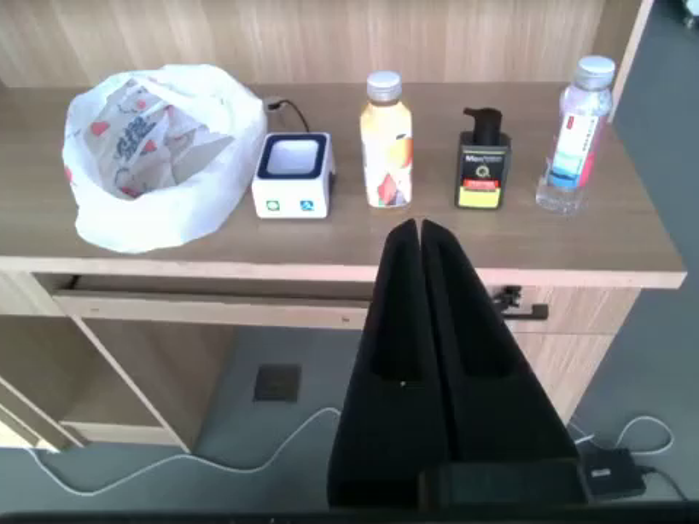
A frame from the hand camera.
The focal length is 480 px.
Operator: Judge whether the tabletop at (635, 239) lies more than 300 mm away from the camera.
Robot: Yes
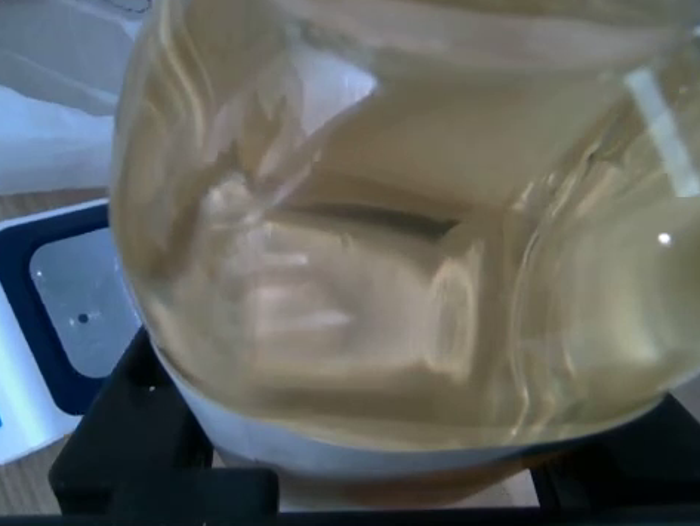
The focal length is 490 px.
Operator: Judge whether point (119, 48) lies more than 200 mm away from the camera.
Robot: Yes
